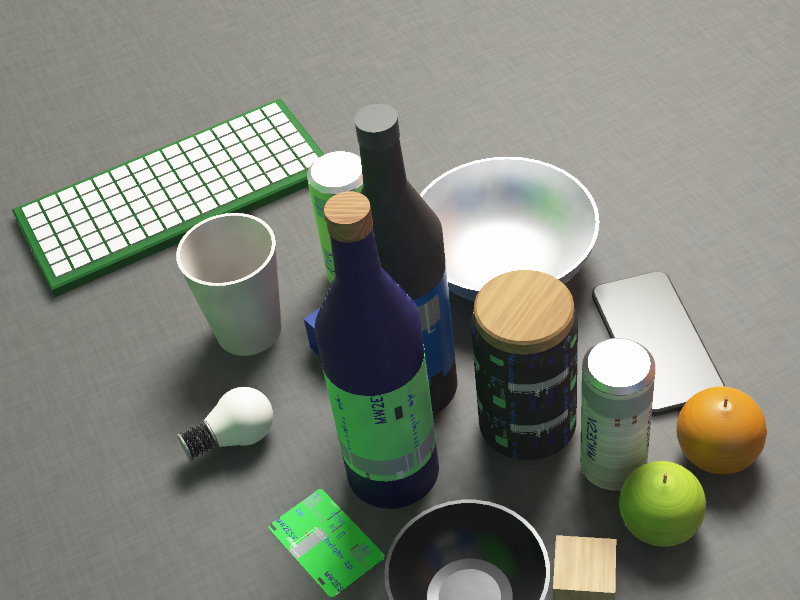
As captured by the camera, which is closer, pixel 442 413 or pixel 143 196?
pixel 442 413

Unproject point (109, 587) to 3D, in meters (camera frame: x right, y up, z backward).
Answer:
(-0.228, -0.225, -1.001)

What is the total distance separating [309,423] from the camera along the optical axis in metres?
1.088

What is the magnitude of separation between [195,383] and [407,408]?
10.55 inches

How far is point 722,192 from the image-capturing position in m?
1.223

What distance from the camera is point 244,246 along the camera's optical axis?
1.131 metres

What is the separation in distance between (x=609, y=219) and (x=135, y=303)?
45.5 centimetres

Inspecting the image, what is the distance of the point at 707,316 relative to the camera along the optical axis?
1124 millimetres

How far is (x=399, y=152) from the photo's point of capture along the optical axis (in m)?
0.897

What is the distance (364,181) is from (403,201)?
0.032m

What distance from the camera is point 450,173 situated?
119.4cm

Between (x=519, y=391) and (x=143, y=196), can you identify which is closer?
(x=519, y=391)

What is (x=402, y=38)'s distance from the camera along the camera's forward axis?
1429 mm

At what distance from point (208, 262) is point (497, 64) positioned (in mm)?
435

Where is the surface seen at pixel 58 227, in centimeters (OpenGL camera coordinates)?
(-33.5, 7.1, -125.3)

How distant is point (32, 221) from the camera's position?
4.142ft

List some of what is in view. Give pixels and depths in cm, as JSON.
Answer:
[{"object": "phone", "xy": [661, 331], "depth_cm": 110.7}, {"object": "can", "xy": [615, 411], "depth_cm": 93.2}]

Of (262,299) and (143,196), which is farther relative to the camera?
(143,196)
